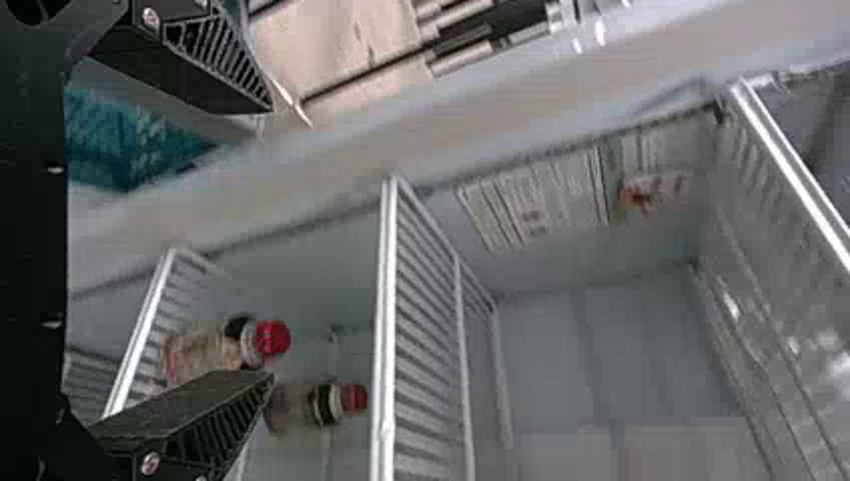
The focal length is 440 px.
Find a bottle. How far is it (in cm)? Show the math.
Position in the image: (317, 405)
Endpoints: (315, 385), (315, 425)
Size in pixels = 425 − 385 = 40 px
Real size ≈ 4.6 cm
Depth = focal length × real size ÷ size in pixels = 440 × 4.6 ÷ 40 = 50.6 cm
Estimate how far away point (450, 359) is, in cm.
42.7
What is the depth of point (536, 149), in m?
0.398
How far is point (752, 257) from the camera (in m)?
0.373
